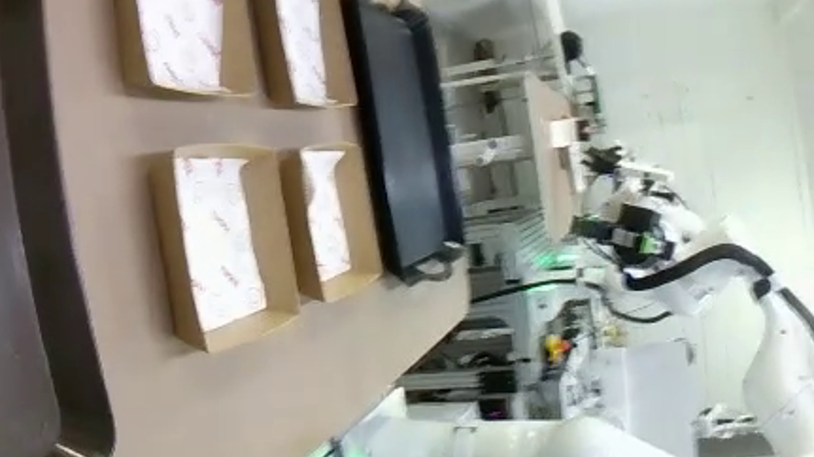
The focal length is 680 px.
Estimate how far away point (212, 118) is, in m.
0.526
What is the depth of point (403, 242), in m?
0.868
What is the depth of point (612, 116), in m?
4.313
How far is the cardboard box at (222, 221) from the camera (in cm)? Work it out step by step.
Actual size ≈ 15.5 cm
Edge pixels: (211, 143), (240, 341)
Size in pixels = √((240 - 211)² + (341 - 143)²) = 200 px
Depth = focal length × actual size / size in pixels = 680 × 15.5 / 200 = 52.7 cm
